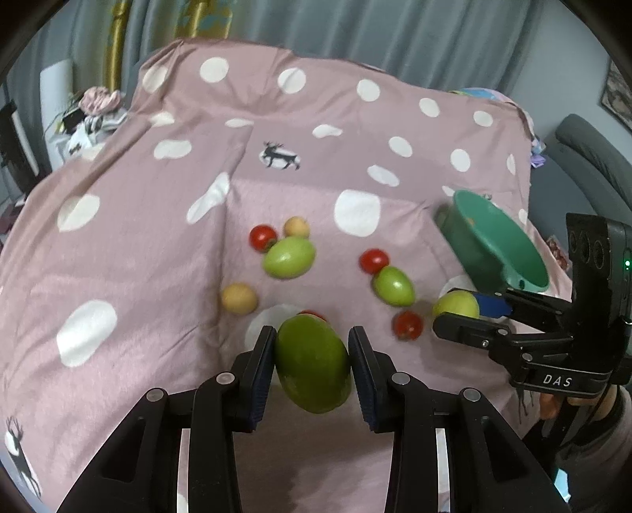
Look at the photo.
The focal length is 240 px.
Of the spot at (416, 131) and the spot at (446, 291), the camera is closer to the spot at (446, 291).
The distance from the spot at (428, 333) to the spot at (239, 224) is 8.9 inches.
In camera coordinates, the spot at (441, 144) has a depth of 21.8 inches.
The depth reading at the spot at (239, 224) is 9.7 inches.
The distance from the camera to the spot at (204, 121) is 16.1 inches.
